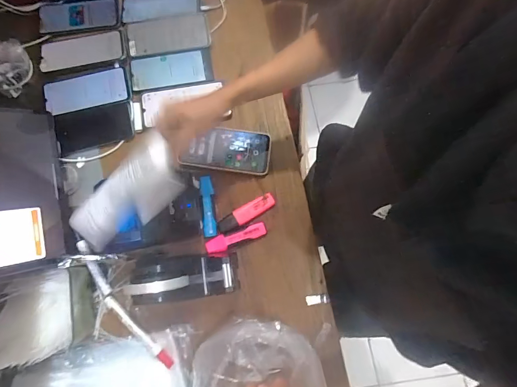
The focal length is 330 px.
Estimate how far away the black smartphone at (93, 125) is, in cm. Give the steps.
Edges: (56, 137), (132, 120)
True size parallel to the image plane ≈ 14.7 cm
Apparent size = √((132 - 56)² + (137 - 120)²) = 78 px
Depth = focal length · true size / apparent size = 330 · 14.7 / 78 = 62.2 cm
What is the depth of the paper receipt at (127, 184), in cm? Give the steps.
Edges: (168, 144), (80, 237)
True size parallel to the image plane ≈ 17.8 cm
Apparent size = √((168 - 80)² + (237 - 144)²) = 128 px
Depth = focal length · true size / apparent size = 330 · 17.8 / 128 = 45.9 cm
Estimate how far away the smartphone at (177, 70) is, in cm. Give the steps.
Edges: (130, 77), (211, 64)
True size parallel to the image plane ≈ 16.1 cm
Apparent size = √((211 - 130)² + (77 - 64)²) = 82 px
Depth = focal length · true size / apparent size = 330 · 16.1 / 82 = 64.8 cm
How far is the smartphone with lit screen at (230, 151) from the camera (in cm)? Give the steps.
Edges: (180, 156), (269, 167)
True size parallel to the image plane ≈ 16.3 cm
Apparent size = √((269 - 180)² + (167 - 156)²) = 90 px
Depth = focal length · true size / apparent size = 330 · 16.3 / 90 = 59.8 cm
